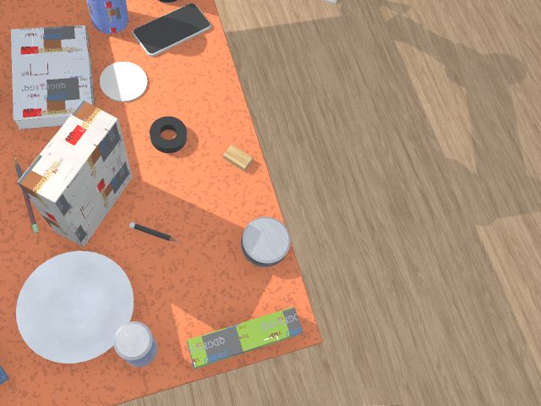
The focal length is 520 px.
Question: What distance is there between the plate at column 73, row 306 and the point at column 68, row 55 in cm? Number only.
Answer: 47.2

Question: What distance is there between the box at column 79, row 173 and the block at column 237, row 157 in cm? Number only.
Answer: 32.9

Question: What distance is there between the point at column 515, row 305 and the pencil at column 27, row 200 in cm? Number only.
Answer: 163.8

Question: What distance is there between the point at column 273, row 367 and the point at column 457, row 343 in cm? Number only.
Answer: 63.6

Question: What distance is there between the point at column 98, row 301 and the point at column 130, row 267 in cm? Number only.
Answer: 7.5

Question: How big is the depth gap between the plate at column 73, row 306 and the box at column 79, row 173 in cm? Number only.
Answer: 12.4

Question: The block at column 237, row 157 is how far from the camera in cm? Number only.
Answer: 98.5

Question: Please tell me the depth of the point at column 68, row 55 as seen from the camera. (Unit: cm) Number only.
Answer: 99.1

